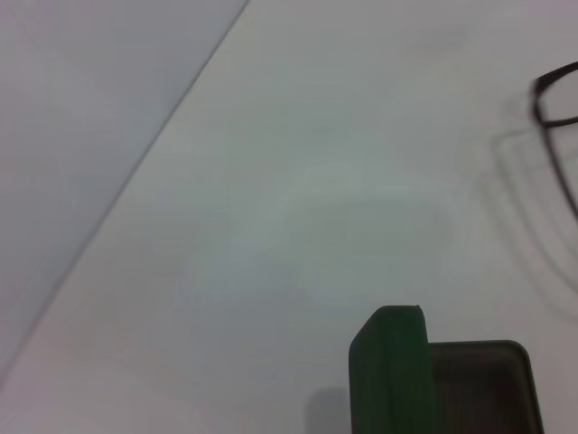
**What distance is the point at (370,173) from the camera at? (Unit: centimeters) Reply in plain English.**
Somewhere near 38.1cm.

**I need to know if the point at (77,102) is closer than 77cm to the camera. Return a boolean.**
True

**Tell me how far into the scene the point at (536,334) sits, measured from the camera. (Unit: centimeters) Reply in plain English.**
About 30.3cm from the camera.

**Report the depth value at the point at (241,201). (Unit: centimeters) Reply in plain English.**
Roughly 39.1cm from the viewpoint.

